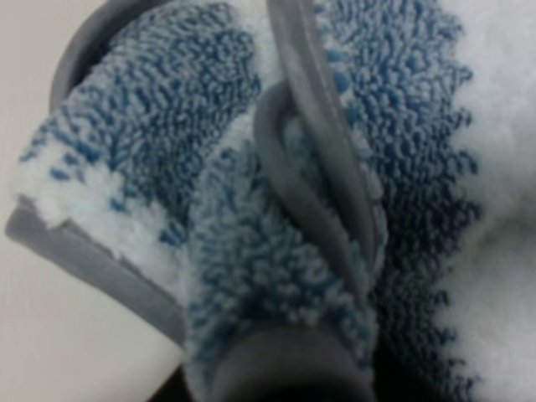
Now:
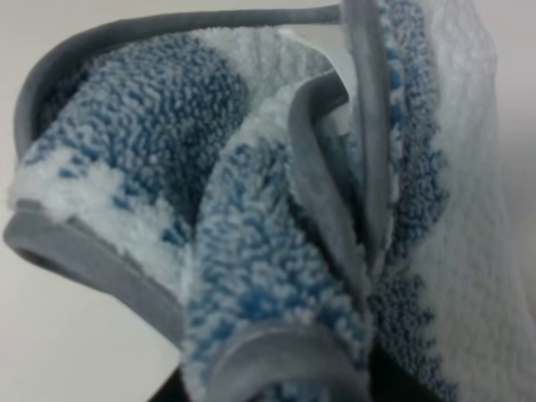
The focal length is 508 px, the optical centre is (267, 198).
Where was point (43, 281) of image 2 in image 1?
out of view
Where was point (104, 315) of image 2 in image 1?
out of view
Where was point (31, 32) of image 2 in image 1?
out of view
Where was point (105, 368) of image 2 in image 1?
out of view
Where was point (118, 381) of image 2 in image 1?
out of view
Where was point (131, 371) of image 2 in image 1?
out of view
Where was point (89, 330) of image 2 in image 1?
out of view
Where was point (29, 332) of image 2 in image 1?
out of view
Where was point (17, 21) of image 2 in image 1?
out of view
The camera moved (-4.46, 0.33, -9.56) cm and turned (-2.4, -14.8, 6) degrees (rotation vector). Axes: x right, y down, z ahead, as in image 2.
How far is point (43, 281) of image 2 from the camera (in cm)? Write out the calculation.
Same point in image 1: out of view, so can't triangulate
Depth ≈ 19.0 cm
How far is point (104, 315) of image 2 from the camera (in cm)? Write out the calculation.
Same point in image 1: out of view, so can't triangulate
Depth ≈ 19.4 cm
